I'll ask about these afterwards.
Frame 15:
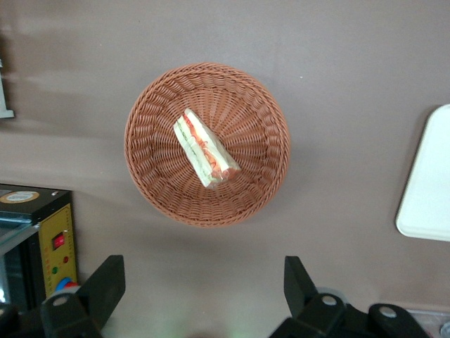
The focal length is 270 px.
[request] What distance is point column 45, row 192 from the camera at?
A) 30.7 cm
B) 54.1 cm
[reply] B
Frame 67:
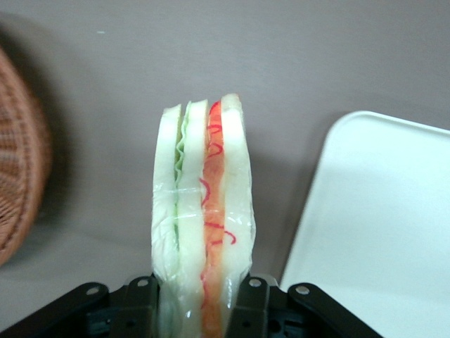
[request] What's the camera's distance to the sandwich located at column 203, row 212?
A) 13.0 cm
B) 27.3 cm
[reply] A
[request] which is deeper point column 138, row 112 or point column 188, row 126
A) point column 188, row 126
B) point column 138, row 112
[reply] B
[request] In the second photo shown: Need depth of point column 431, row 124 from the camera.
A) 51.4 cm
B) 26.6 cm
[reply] B
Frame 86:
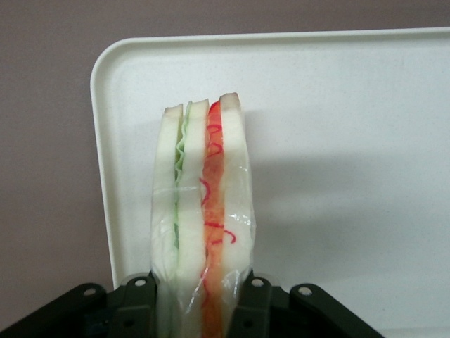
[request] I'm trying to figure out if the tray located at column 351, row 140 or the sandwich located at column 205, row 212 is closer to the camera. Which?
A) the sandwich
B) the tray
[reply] A
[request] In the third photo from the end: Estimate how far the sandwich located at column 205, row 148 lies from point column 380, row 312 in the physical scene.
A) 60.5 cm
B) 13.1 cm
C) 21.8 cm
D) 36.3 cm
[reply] D
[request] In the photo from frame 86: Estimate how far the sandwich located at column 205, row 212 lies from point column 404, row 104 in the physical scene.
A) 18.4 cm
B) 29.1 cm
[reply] A
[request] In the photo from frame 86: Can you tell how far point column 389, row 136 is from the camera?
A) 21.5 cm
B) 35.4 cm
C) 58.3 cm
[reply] A
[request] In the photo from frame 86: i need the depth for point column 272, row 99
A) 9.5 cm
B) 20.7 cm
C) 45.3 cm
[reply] B
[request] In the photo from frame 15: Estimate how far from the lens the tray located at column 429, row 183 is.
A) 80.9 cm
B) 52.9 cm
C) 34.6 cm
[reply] B
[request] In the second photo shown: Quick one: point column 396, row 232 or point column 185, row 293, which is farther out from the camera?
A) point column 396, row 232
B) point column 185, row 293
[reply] A
